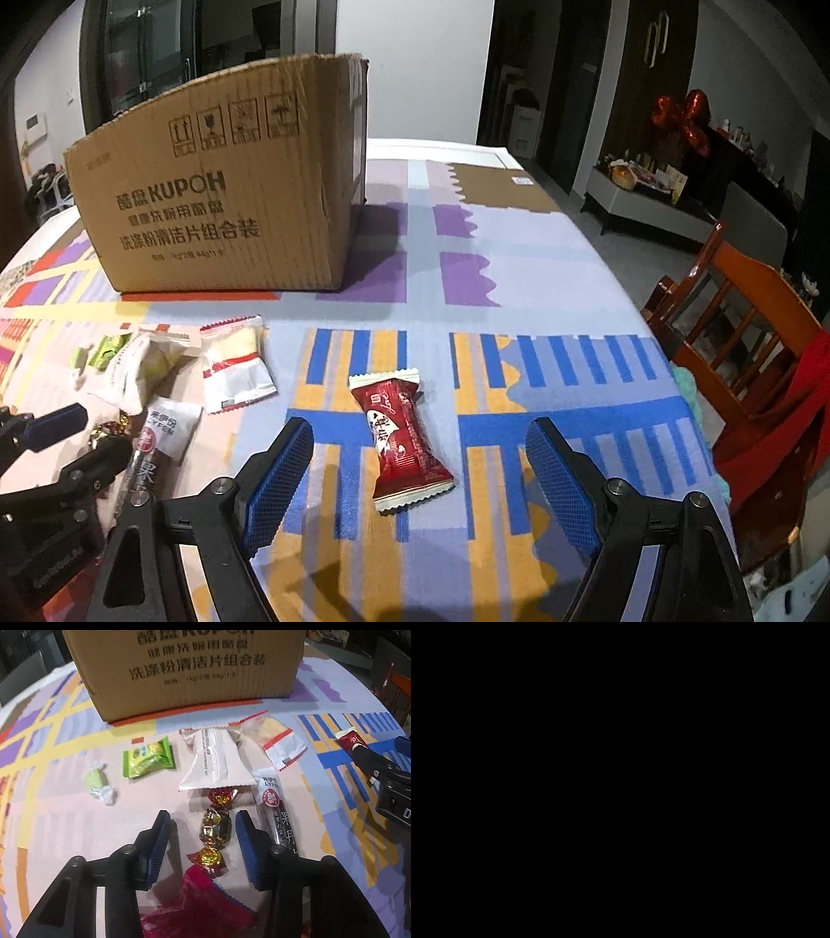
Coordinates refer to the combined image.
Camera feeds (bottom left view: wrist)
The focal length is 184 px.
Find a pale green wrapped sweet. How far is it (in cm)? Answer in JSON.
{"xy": [98, 783], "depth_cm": 14.1}
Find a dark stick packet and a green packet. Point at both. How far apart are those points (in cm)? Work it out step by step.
Dark stick packet: at (280, 821), depth ≈ 10.6 cm
Green packet: at (148, 759), depth ≈ 14.7 cm
Gap in the image plane ≈ 10.3 cm
Depth gap = 14.7 − 10.6 = 4.1 cm
Distance = √(gap in the image plane² + depth gap²) = √(10.3² + 4.1²) = 11.1 cm
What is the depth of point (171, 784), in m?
0.146
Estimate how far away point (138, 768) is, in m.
0.148
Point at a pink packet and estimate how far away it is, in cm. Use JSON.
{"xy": [192, 908], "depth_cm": 7.8}
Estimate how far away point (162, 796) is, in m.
0.141
